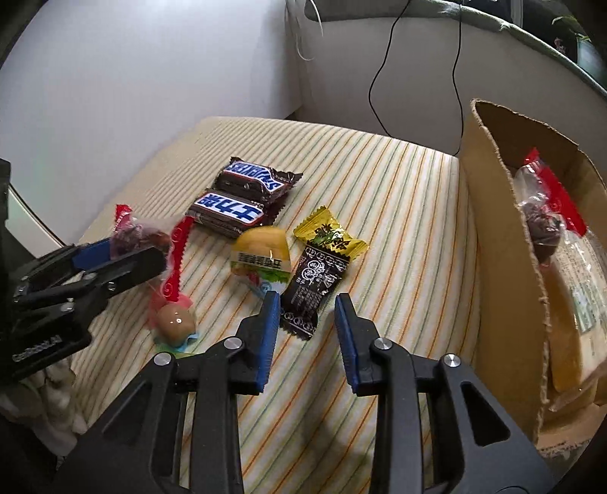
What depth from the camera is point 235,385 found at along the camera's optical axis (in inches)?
2.46

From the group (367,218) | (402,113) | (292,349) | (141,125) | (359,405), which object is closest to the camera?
(359,405)

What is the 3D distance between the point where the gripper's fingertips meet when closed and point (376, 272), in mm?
45

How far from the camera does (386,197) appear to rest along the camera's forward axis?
0.168 meters

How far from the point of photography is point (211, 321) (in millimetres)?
131

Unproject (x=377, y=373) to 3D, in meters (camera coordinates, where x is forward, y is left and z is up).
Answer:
(0.067, -0.024, -0.045)

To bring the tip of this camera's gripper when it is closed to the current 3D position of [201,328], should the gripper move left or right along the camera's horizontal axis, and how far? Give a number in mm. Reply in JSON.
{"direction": "left", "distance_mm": 66}

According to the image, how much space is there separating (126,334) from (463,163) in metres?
0.318

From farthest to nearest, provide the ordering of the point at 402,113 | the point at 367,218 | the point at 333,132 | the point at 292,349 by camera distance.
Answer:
the point at 402,113, the point at 333,132, the point at 367,218, the point at 292,349

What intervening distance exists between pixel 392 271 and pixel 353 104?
48.9 centimetres

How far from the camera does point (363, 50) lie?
36.1cm

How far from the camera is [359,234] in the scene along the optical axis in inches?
5.98

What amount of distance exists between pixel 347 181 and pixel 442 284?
0.107 metres

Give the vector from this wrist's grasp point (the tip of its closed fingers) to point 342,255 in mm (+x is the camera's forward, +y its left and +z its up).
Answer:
(4, -20, 28)

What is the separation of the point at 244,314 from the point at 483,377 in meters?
0.141

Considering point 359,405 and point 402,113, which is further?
point 402,113

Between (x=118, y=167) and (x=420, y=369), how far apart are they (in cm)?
38.2

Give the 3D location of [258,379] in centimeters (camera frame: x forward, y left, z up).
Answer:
(6.5, 1.5, -4.5)

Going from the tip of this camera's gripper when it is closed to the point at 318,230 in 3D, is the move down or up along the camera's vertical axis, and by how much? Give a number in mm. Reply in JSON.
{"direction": "up", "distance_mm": 43}

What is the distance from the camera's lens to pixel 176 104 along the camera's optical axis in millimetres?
283

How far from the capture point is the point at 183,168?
0.234 metres

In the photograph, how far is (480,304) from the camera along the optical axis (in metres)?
0.111

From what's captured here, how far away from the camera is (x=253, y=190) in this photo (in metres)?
0.172

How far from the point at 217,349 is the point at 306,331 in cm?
5.8

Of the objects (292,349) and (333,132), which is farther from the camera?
(333,132)

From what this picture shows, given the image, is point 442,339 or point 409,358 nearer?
point 409,358

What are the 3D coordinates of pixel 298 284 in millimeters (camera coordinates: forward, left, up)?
(127, 4, -24)
